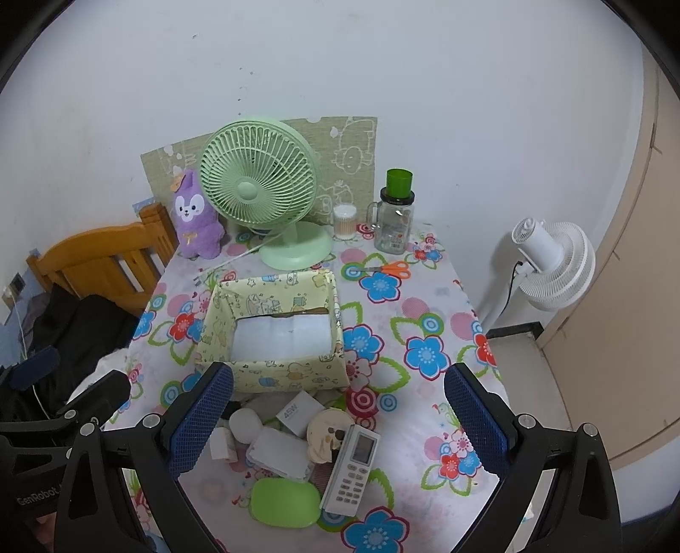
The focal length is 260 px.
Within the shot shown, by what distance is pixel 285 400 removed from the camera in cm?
35.8

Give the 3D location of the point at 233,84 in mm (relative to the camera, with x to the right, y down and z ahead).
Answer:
(-222, -439, 393)

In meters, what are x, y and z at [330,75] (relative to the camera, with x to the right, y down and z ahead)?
(-0.016, -0.444, 0.406)

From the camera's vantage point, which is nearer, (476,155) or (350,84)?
(350,84)

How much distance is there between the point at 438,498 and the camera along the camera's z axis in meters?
0.25

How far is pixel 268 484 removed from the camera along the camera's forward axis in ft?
0.87

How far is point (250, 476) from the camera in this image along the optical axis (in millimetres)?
276

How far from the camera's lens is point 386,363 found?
396 mm

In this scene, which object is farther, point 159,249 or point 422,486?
point 159,249

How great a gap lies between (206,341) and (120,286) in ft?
2.49

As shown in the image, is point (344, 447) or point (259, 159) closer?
point (344, 447)

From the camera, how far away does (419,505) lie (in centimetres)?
24.1

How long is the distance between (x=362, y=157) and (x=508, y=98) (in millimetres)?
427

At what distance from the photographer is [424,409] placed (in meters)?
0.34

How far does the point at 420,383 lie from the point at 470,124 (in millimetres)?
590

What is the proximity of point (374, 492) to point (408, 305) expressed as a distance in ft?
1.08

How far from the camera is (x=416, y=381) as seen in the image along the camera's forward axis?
0.37m
